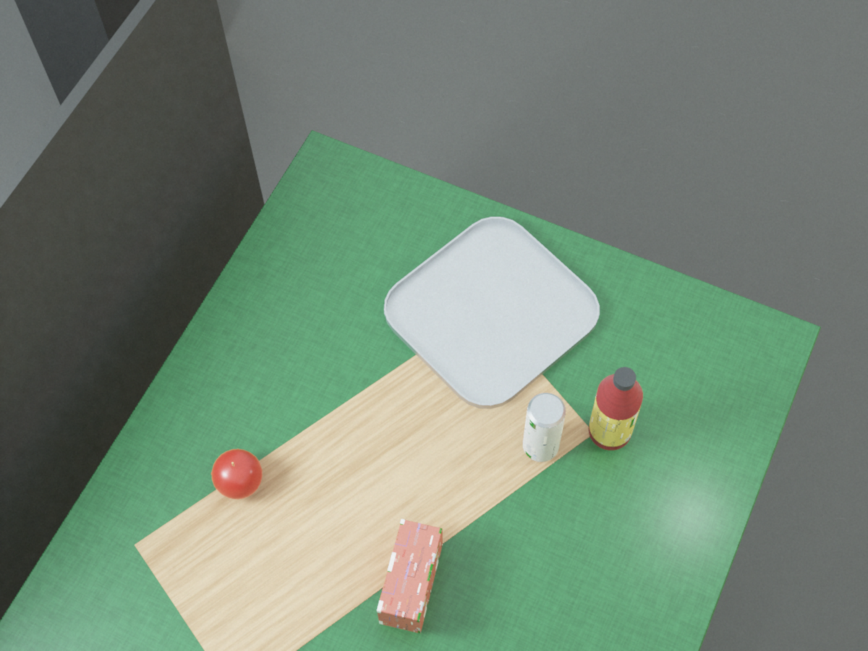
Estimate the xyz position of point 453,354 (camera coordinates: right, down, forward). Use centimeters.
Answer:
(2.9, 4.5, 194.3)

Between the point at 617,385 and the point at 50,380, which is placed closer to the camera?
the point at 617,385

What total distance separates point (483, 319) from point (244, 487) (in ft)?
1.489

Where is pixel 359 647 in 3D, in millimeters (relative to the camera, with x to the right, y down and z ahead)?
(-101, 439, 1742)

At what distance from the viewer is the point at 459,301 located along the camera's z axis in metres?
1.987

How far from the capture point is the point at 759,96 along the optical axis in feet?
10.778

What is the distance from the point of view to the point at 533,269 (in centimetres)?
201.2

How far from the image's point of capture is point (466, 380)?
1.923m

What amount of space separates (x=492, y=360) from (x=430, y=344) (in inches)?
3.88

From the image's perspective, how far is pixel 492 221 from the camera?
205.4 centimetres

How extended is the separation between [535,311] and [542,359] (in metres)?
0.084

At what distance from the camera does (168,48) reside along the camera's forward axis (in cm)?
189.2

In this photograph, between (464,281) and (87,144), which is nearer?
(87,144)

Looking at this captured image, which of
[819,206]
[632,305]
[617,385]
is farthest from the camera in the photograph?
[819,206]

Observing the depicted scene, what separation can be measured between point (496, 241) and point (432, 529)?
51.4cm

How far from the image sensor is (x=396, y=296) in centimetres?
199.2

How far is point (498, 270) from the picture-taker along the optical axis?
2012 millimetres
